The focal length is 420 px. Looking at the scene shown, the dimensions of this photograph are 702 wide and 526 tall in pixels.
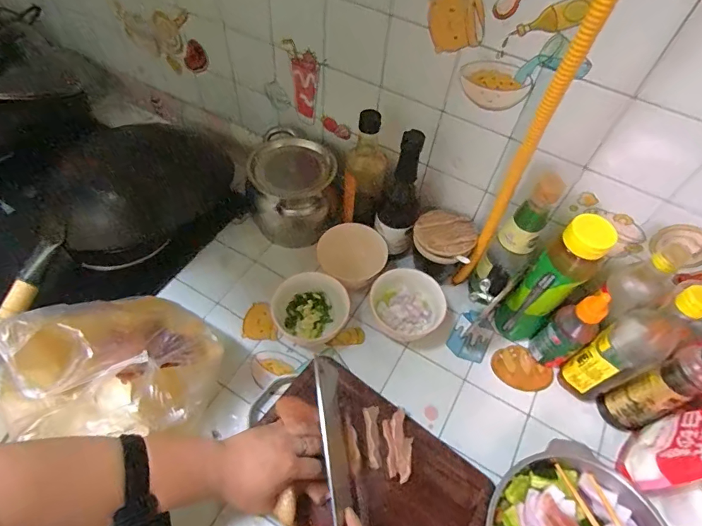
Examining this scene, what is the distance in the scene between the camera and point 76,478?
0.348 meters

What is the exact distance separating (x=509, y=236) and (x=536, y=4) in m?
0.272

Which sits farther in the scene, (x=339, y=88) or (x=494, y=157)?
(x=339, y=88)

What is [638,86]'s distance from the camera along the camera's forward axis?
44.0cm

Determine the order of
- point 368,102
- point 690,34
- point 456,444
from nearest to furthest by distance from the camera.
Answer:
point 690,34
point 456,444
point 368,102

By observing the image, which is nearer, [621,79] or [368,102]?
[621,79]

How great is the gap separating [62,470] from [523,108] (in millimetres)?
616

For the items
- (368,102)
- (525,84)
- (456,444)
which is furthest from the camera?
(368,102)

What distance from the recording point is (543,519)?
0.514m

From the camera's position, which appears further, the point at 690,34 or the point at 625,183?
the point at 625,183

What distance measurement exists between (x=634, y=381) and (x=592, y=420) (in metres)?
0.093

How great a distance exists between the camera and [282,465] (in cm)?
45.2

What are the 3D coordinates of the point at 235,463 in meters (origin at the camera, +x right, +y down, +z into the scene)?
(-0.122, 0.212, 0.436)

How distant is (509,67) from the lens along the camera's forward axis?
1.639 feet

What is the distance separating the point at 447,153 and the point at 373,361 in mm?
338

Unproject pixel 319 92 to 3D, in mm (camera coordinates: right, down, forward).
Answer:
(-52, -279, 677)

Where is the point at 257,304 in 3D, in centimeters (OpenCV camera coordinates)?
(-15.6, 6.8, 68.2)

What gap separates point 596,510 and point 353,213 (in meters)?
0.531

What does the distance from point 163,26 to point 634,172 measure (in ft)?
2.569

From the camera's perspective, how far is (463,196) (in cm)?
66.2

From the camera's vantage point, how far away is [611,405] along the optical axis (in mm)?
583

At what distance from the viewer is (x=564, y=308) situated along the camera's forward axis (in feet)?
1.954

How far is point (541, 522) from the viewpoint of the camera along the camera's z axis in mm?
513
